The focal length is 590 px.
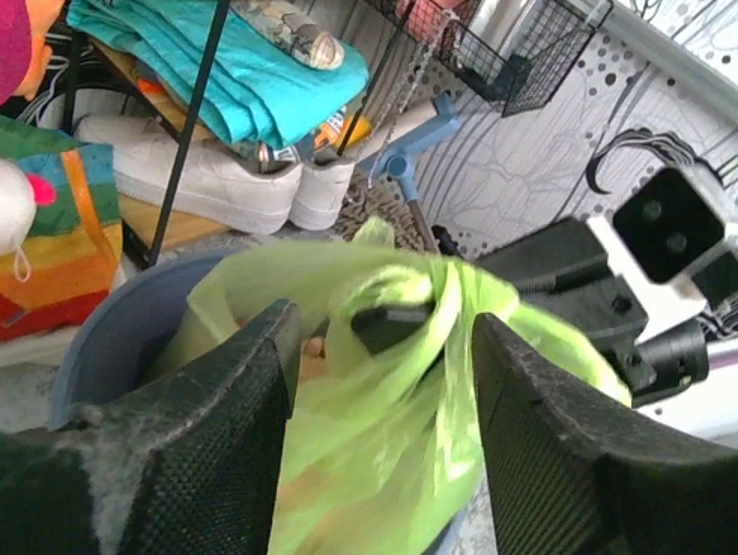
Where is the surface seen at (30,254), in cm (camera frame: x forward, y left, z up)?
(61.9, 35.3, 2.4)

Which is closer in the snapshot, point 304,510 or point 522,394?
point 522,394

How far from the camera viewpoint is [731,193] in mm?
709

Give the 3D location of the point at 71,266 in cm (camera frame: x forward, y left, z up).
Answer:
(61.8, 31.0, 1.1)

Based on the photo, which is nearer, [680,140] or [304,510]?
[304,510]

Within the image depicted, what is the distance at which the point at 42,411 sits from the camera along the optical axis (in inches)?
21.52

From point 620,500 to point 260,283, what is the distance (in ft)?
0.685

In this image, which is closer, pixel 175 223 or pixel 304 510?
pixel 304 510

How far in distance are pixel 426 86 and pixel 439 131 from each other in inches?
3.81

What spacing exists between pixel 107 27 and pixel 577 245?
57.9 cm

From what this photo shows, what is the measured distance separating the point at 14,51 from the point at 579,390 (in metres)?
0.604

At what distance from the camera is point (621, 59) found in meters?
0.743

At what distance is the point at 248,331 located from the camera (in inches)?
4.82

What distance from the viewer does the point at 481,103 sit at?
90.1 cm

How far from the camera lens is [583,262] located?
22.5 centimetres

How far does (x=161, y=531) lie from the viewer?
0.065 m

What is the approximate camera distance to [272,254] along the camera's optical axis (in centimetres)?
25.1

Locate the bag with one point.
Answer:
(378, 445)
